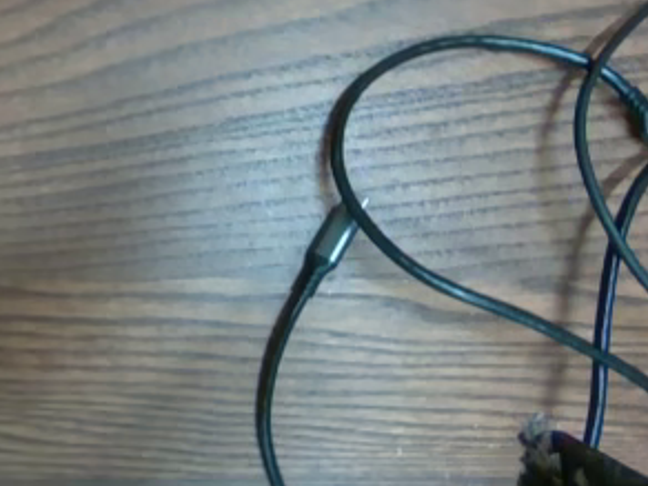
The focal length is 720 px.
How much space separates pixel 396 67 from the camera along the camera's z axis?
0.288 metres

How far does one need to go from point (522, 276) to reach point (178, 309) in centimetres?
13.3

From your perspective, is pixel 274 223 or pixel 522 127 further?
pixel 522 127

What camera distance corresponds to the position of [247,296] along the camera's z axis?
0.903 ft

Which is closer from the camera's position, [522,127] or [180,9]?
[180,9]

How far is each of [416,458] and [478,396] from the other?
0.110 feet

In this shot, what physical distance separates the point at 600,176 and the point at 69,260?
0.681ft

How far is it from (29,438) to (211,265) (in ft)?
0.309

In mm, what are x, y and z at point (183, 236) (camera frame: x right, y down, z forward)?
(-54, -2, 270)

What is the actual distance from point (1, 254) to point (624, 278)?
0.787ft

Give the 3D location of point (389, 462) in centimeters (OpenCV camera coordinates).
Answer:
(2.3, 8.2, 28.6)

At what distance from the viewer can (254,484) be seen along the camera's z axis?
27.5 cm

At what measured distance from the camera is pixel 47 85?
26.0cm

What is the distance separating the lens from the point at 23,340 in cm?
25.7

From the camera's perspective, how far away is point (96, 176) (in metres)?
0.264

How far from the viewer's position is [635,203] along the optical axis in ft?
0.995

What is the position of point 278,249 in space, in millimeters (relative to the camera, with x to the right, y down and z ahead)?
(-18, 2, 278)

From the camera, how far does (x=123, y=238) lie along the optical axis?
265 millimetres

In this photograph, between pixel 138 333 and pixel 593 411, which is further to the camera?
pixel 593 411

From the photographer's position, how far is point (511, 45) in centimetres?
29.6

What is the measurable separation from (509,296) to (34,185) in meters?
0.187
